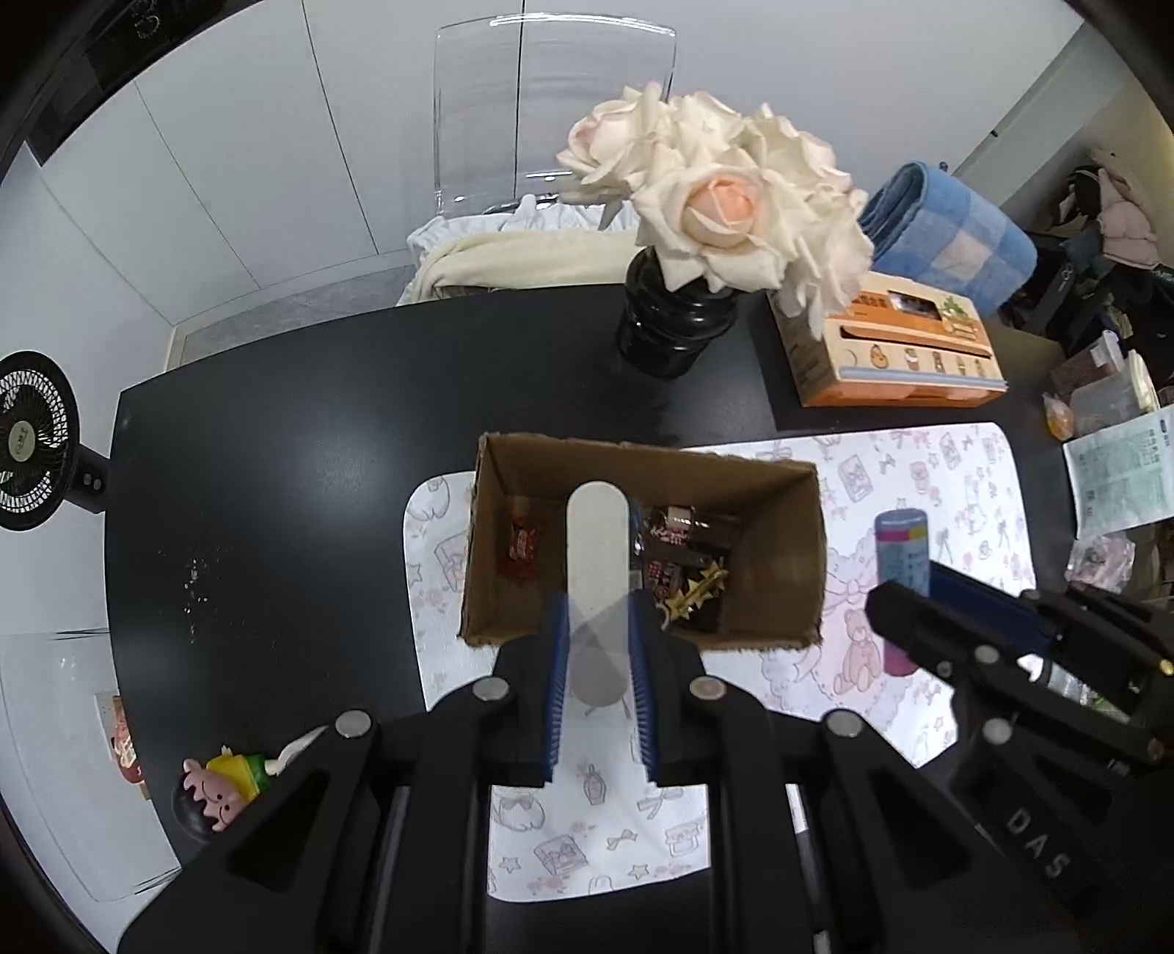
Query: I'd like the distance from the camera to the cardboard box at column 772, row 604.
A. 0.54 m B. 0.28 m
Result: B
